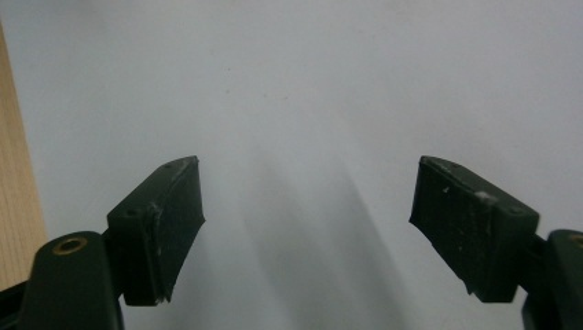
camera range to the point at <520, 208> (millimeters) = 67
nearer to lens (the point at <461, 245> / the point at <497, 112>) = point at <461, 245>
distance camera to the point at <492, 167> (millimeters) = 144
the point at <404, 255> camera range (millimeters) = 129
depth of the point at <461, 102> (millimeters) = 156
